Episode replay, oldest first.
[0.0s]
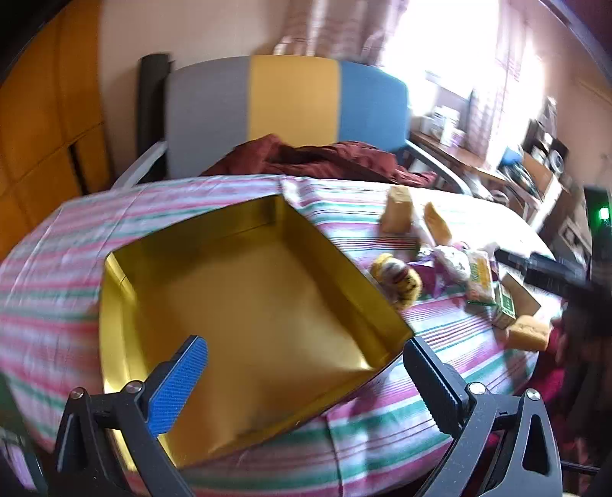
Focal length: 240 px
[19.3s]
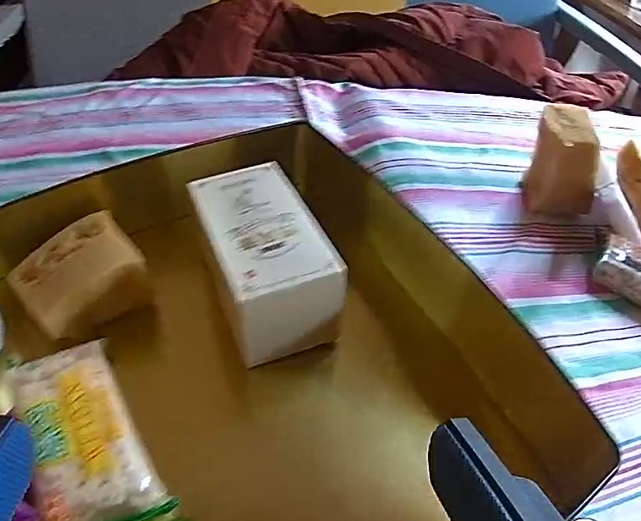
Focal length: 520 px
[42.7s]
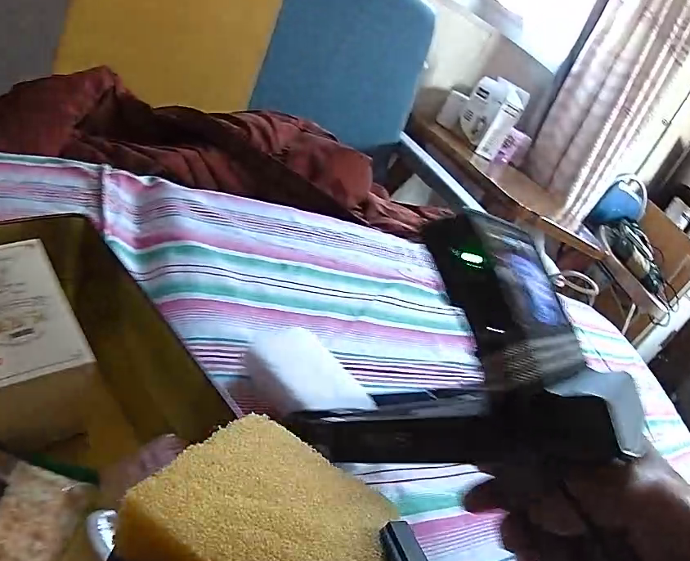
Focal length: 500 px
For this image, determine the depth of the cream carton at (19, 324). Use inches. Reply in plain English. The depth of the cream carton at (19, 324) is 7.3 inches.
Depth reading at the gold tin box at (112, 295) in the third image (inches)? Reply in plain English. The gold tin box at (112, 295) in the third image has a depth from the camera of 10.1 inches.
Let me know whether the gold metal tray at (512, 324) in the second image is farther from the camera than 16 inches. no
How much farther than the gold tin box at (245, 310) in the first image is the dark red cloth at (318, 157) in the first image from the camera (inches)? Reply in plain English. Relative to the camera, the dark red cloth at (318, 157) in the first image is deeper than the gold tin box at (245, 310) in the first image by 13.7 inches.
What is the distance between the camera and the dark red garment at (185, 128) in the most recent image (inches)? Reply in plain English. The dark red garment at (185, 128) in the most recent image lies at roughly 22.8 inches from the camera.
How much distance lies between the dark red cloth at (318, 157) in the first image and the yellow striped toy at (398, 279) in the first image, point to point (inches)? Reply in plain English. From the dark red cloth at (318, 157) in the first image to the yellow striped toy at (398, 279) in the first image it is 19.2 inches.
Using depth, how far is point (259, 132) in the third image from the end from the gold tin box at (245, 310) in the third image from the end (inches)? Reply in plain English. Measured point to point, point (259, 132) in the third image from the end and the gold tin box at (245, 310) in the third image from the end are 34.0 inches apart.
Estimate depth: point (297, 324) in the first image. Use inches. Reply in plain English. Measured from the camera, point (297, 324) in the first image is 10.1 inches away.
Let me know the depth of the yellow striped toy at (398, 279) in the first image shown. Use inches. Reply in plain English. The distance between the lens and the yellow striped toy at (398, 279) in the first image shown is 9.9 inches.
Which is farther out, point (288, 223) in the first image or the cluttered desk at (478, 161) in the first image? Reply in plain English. Of the pair point (288, 223) in the first image and the cluttered desk at (478, 161) in the first image, the one farther out is the cluttered desk at (478, 161) in the first image.
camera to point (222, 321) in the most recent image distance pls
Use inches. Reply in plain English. The scene depth at point (222, 321) in the most recent image is 13.1 inches.
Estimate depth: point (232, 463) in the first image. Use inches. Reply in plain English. In camera coordinates, point (232, 463) in the first image has a depth of 5.6 inches.
